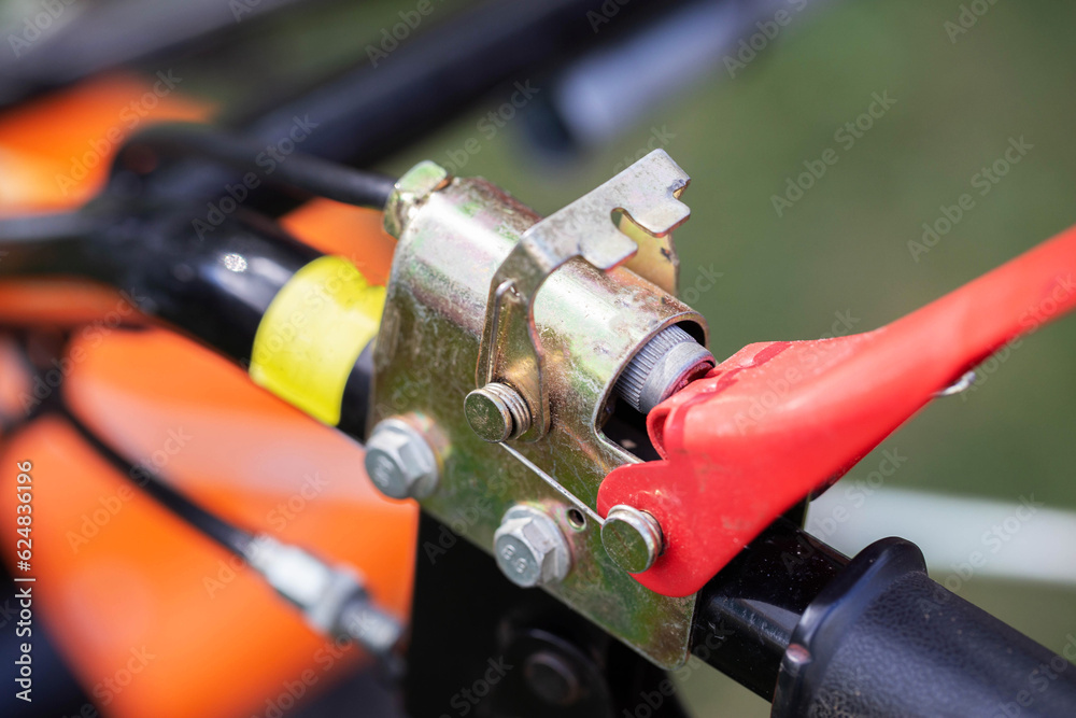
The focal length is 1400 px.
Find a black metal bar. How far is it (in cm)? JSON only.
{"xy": [761, 604], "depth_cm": 21.6}
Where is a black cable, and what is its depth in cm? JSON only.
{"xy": [264, 162], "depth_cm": 28.8}
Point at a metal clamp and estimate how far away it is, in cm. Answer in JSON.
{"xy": [564, 240], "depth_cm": 20.9}
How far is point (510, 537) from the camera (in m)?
0.23
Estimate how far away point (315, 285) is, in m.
0.26
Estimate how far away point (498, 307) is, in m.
0.22
